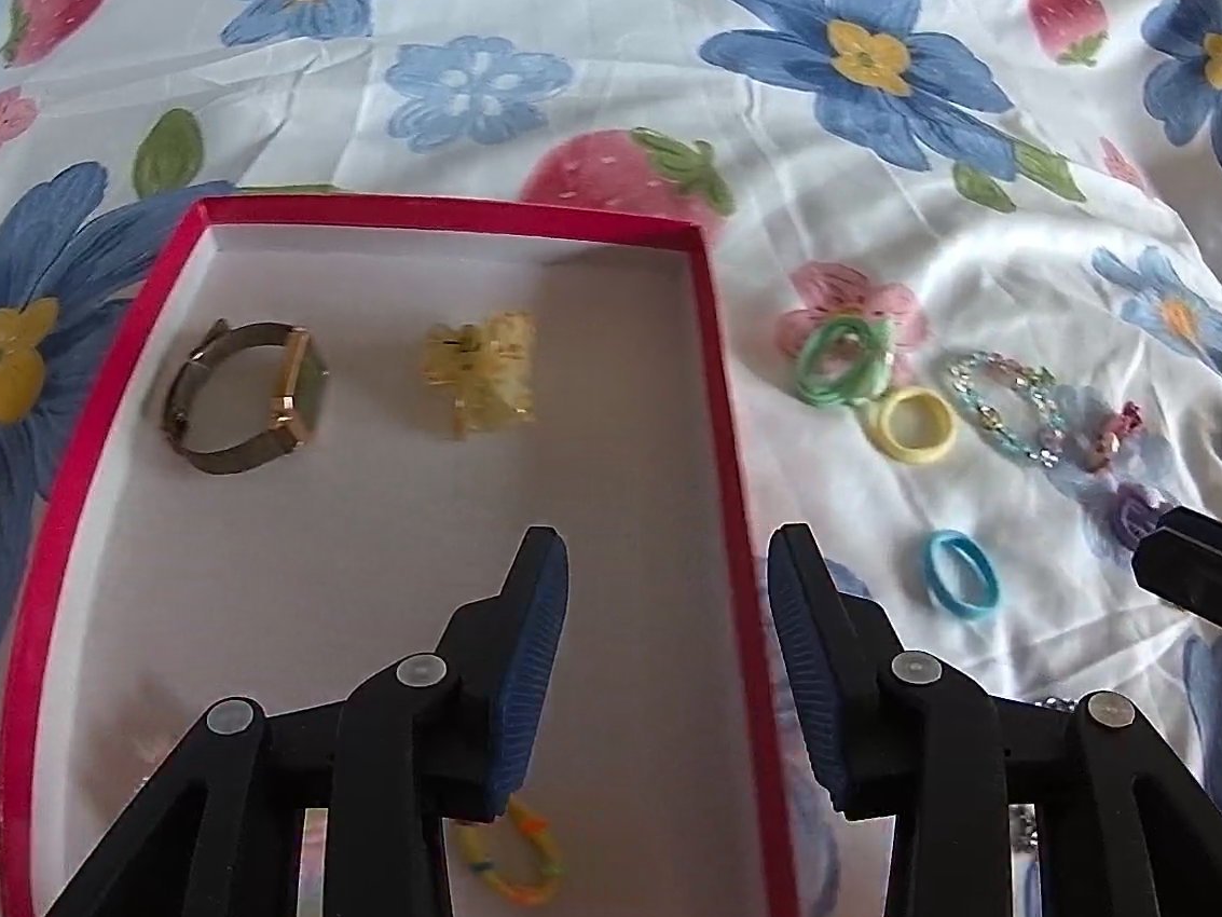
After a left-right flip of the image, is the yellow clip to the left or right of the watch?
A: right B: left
B: left
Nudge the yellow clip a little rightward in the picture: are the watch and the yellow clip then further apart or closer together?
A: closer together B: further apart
B: further apart
